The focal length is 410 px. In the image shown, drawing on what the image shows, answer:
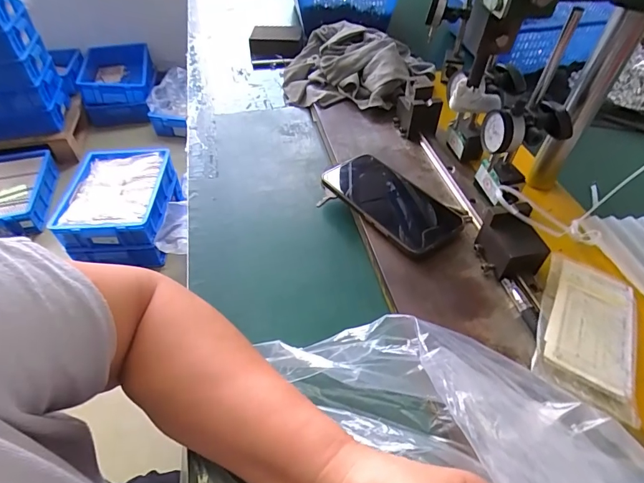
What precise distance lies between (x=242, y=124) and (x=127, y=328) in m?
0.405

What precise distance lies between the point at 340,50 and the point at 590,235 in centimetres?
43.4

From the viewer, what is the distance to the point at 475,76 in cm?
37.4

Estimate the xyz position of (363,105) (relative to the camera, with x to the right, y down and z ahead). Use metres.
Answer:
(0.060, -0.198, 0.593)

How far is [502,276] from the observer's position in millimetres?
381

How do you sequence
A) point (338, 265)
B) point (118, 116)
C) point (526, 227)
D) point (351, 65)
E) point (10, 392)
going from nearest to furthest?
point (10, 392) < point (526, 227) < point (338, 265) < point (351, 65) < point (118, 116)

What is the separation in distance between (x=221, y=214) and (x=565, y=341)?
370 mm

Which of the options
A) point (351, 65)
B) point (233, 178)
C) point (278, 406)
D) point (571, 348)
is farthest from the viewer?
point (351, 65)

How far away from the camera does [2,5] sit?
67.85 inches

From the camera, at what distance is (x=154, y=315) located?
297mm

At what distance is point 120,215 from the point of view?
1323 millimetres

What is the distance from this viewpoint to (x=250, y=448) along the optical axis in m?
0.250

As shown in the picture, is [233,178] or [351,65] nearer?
[233,178]

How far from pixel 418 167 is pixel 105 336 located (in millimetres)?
393

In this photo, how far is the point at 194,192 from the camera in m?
0.512

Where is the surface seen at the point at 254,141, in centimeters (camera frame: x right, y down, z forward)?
(-9.8, -14.4, 58.3)

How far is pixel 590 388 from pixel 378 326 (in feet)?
0.536

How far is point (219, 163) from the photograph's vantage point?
55.1cm

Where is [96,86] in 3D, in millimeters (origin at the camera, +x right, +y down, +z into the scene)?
(-1177, -811, 2115)

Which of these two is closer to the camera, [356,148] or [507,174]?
[507,174]

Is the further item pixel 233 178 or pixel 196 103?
pixel 196 103

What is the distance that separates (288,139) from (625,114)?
48.4 centimetres

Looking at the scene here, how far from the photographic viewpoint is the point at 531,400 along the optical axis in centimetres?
27.6
